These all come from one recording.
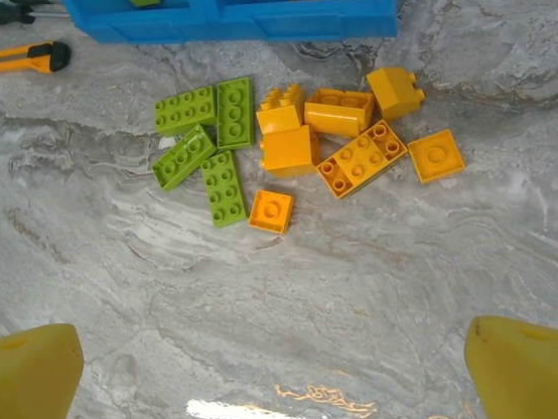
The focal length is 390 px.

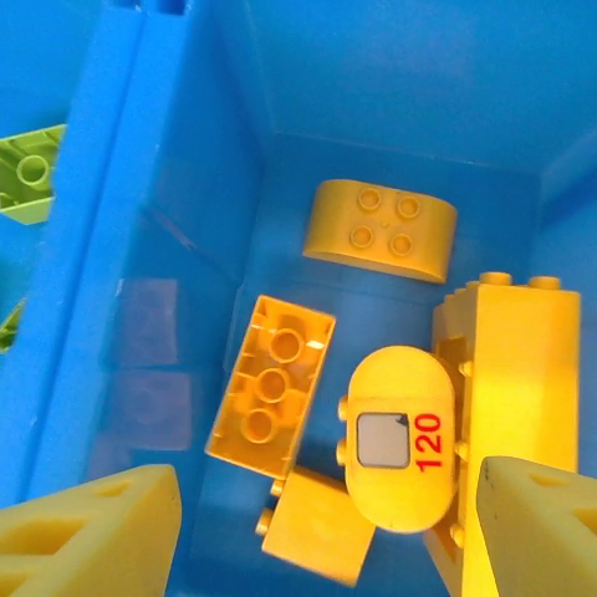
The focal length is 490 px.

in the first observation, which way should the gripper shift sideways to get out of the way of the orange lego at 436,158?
Left.
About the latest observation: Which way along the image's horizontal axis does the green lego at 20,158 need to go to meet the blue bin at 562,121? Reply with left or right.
Right.
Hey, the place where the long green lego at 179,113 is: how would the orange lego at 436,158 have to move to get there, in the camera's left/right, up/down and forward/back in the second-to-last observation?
Left: 20.7 cm, up: 4.9 cm, forward: 7.9 cm.
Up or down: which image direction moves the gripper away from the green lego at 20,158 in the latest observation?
Down.
